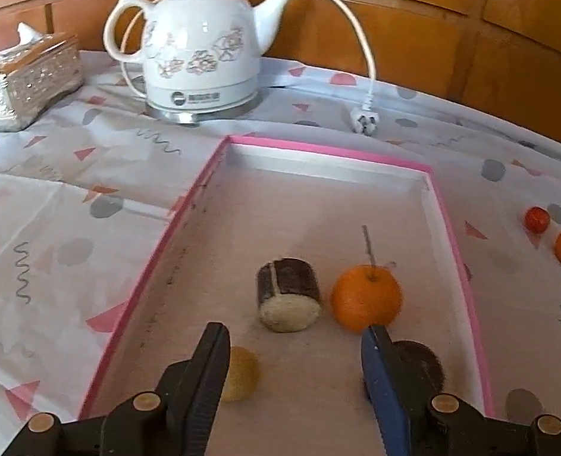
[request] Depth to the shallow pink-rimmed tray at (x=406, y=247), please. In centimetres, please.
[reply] About 26.3 centimeters.
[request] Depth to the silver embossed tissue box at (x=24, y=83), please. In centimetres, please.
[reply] About 38.1 centimeters.
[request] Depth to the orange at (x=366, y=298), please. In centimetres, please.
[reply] About 18.9 centimeters.
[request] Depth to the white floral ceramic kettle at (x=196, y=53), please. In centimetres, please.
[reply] About 35.4 centimeters.
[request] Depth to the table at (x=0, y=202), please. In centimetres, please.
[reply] About 28.3 centimeters.
